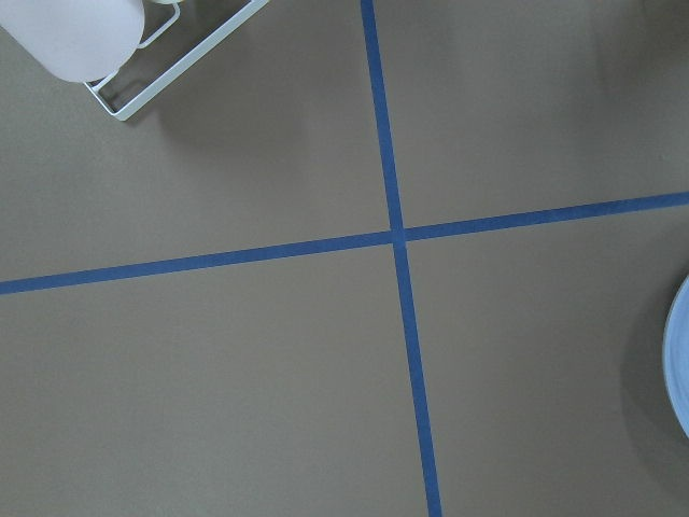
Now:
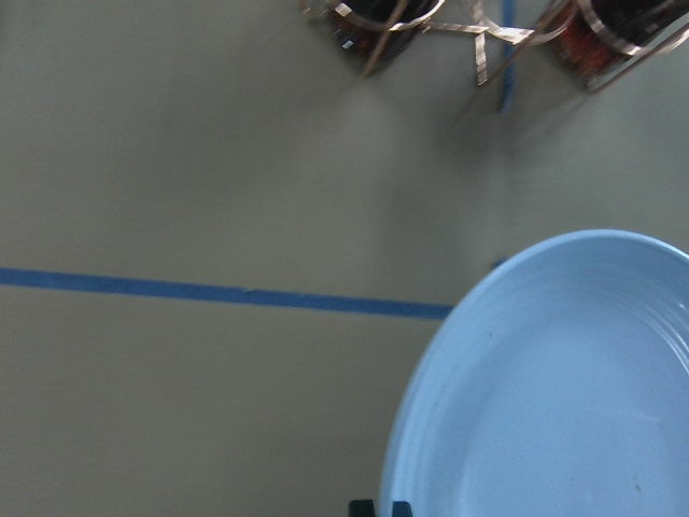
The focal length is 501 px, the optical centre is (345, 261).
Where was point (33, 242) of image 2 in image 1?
[522, 202]
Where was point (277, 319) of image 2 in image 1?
out of view
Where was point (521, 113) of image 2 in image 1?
out of view
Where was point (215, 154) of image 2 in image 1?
[635, 100]
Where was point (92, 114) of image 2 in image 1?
[533, 93]
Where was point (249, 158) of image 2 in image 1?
[662, 96]
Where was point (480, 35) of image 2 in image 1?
out of view
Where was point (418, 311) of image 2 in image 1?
out of view
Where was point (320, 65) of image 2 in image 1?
out of view
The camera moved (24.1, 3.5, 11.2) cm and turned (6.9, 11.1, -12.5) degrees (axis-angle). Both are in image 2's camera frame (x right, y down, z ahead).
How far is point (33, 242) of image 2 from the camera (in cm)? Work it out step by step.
Match in image 1: (522, 202)
Lens distortion: small
Corrected for the turn = (522, 202) rotated by (-6.9, -11.1, 12.5) degrees = (420, 291)
Shift in x = 420 - 33 = 387 px
Pixels from centre = 420 - 345 = 75 px
Depth = (focal length * move right - pixels from centre * move ahead) / shift = (501 * 24.1 - 75 * 11.2) / 387 = (12074.1 - 840) / 387 = 11234.1 / 387 = 29.0 cm
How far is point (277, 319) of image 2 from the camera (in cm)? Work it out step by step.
Match in image 1: out of view, so can't triangulate
Depth by eye: about 30.6 cm
